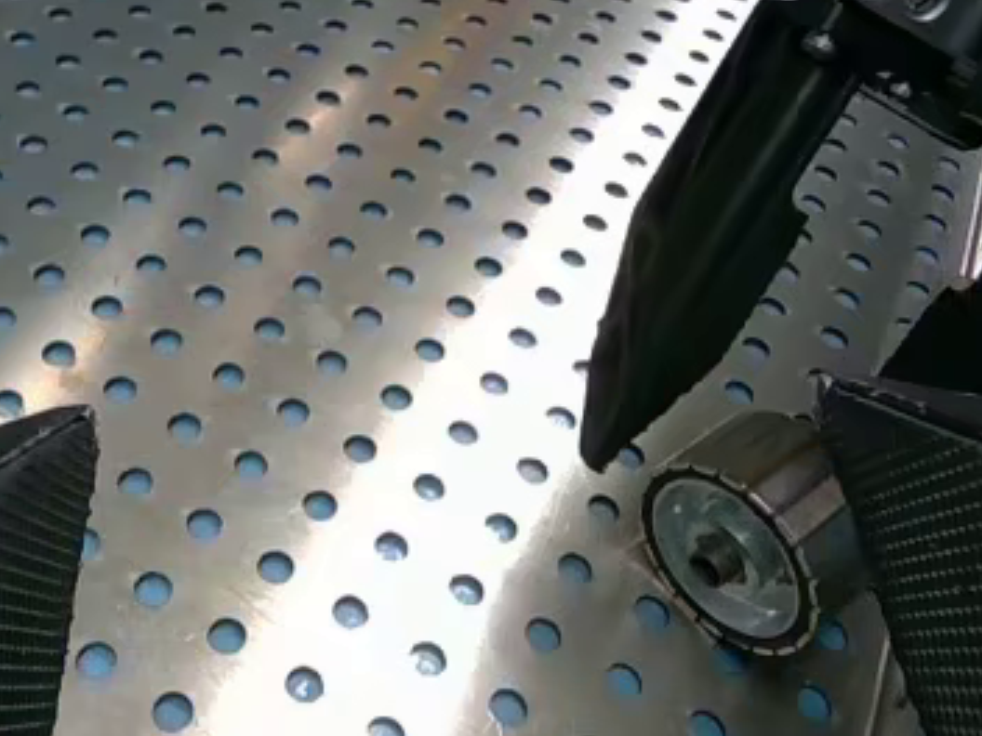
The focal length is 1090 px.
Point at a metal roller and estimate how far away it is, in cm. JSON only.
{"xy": [751, 536], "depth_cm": 21.0}
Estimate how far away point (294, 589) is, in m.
0.22
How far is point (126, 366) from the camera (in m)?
0.25
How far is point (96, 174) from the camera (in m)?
0.29
